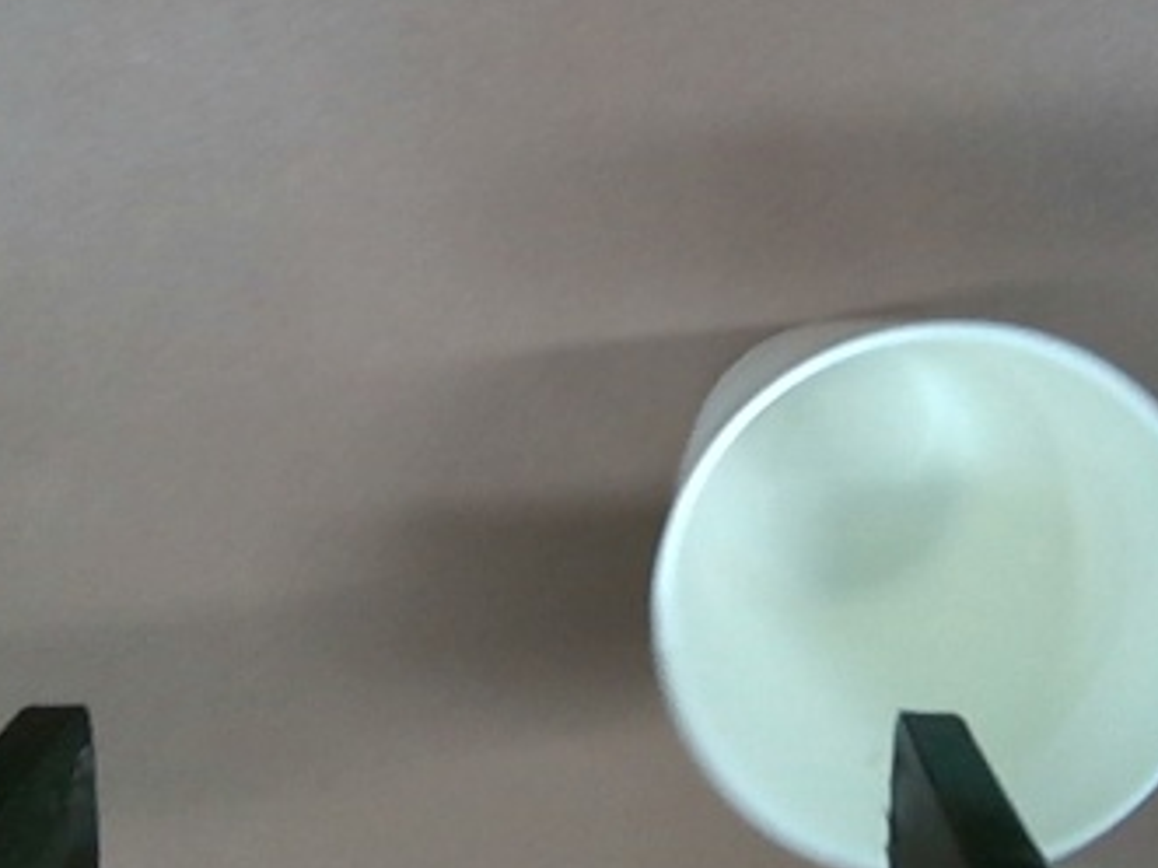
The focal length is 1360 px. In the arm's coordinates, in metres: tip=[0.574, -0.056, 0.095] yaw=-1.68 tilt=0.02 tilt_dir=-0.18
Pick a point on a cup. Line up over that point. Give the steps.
Cup: at (935, 519)
Spot straight below the gripper: (525, 559)
Offset right in the picture ~ 0.080 m
Offset up in the picture ~ 0.006 m
Picture right, in the arm's axes = (cos(yaw), sin(yaw)) = (cos(-1.68), sin(-1.68)) = (-0.109, -0.994)
Picture up, in the arm's axes = (-sin(yaw), cos(yaw)) = (0.994, -0.109)
Move = offset right * picture right + offset up * picture up = 0.080 * (-0.109, -0.994) + 0.006 * (0.994, -0.109) = (-0.003, -0.080) m
New position = tip + move = (0.574, -0.056) + (-0.003, -0.080) = (0.571, -0.136) m
Length of the move = sqrt((-0.003)**2 + (-0.080)**2) = 0.080 m
Already lined up (within 0.02 m)? 0.080 >= 0.02, so no
